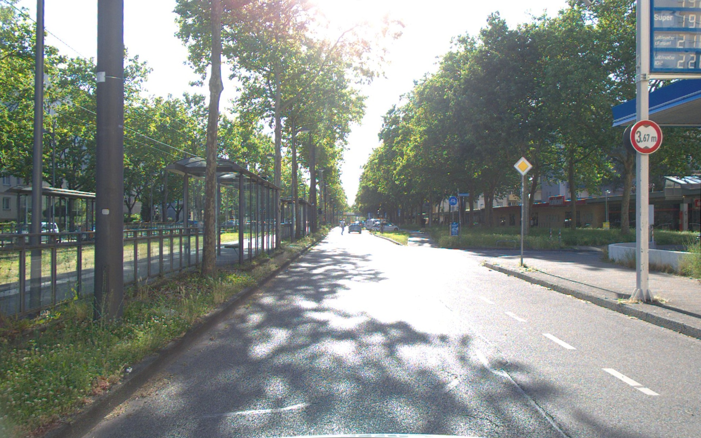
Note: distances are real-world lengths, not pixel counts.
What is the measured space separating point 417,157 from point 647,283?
3911 cm

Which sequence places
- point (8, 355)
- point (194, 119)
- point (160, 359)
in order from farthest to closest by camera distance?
1. point (194, 119)
2. point (160, 359)
3. point (8, 355)

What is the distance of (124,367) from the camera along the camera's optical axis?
5405mm

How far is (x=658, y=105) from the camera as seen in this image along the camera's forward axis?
60.8 ft

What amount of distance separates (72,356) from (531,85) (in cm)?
3627

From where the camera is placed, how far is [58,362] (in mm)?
5283

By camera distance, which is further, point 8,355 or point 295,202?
point 295,202

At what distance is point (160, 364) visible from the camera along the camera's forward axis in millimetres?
5846

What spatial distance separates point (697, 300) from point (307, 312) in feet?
22.7

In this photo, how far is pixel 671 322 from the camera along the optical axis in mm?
8874

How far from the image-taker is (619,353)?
7.12 meters

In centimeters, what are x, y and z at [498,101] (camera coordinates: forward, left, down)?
(3962, -958, -730)

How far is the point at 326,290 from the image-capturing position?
43.2 ft

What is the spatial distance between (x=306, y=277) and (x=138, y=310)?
313 inches

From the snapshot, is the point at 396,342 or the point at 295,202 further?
the point at 295,202

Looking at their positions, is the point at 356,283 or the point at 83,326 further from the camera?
the point at 356,283

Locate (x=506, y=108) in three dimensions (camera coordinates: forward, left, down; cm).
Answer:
(4441, -1130, -770)

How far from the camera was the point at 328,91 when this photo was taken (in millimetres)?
33163

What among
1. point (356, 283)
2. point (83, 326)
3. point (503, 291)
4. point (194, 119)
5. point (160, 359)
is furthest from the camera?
point (194, 119)

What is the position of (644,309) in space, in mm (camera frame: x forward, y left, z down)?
(9729, -4762, 1476)

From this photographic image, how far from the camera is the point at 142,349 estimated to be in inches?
243

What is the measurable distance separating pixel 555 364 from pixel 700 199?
54.6 metres

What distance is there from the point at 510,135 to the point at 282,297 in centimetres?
3088
